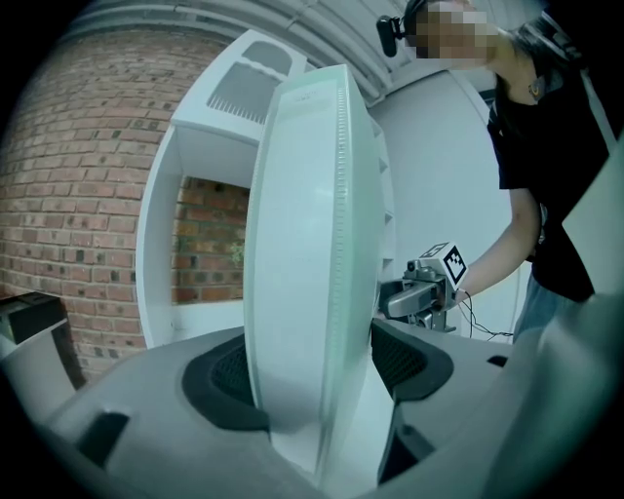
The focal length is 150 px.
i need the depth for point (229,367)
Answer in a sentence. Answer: The distance between the lens and point (229,367) is 2.5 in.
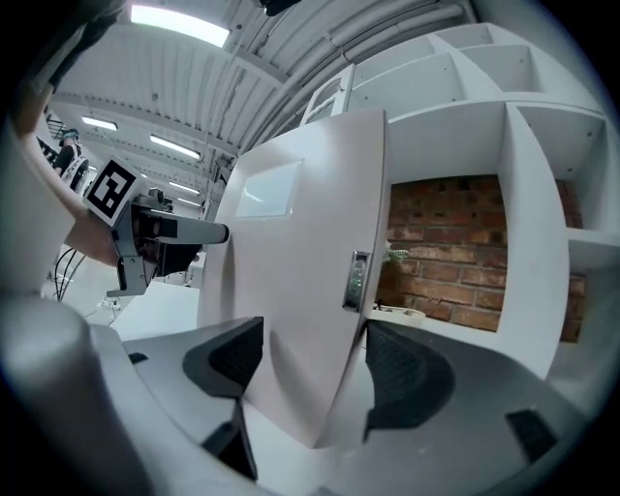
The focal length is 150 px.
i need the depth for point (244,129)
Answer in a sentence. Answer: The distance between the lens and point (244,129) is 78.1 in.
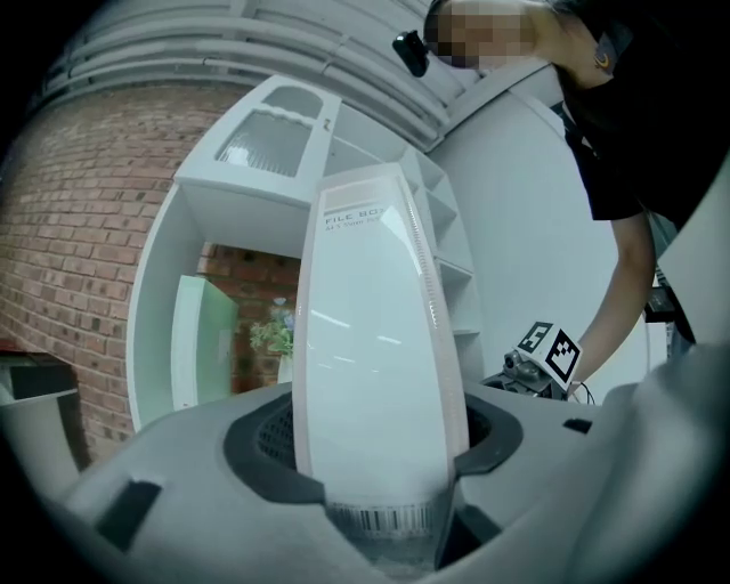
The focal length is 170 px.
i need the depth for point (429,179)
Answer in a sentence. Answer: The distance between the lens and point (429,179) is 35.0 in.
